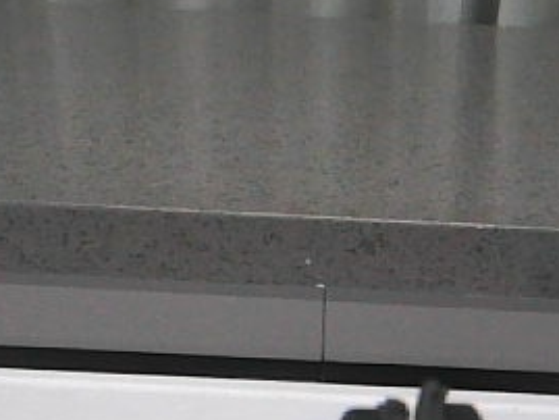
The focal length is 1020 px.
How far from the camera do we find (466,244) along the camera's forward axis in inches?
20.08

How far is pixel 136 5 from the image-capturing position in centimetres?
118.4

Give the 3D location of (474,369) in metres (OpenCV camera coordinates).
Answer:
(0.107, 0.087, 0.549)

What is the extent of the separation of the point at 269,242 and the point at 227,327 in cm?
6.3

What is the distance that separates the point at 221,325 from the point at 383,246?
105 millimetres

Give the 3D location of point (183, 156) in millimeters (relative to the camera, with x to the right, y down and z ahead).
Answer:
(-56, -31, 622)

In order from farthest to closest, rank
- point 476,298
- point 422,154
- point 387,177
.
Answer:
point 422,154 → point 387,177 → point 476,298

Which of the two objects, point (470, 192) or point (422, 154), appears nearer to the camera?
point (470, 192)

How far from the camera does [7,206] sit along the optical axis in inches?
21.45

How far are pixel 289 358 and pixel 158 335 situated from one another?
7.2 cm

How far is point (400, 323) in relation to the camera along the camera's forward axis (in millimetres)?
544

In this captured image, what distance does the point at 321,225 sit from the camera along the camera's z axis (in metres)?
0.520

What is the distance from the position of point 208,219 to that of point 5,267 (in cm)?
11.3

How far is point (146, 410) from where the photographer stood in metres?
0.534

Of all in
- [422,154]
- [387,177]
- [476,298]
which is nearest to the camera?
[476,298]

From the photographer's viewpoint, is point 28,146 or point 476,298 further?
point 28,146

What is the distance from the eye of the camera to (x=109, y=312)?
56.9cm

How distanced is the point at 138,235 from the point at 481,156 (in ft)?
0.713

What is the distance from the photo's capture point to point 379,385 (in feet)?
1.830

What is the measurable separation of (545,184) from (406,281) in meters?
0.111

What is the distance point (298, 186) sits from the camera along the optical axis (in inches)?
22.41

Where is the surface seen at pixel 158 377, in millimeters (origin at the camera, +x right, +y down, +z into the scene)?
(-65, 91, 566)
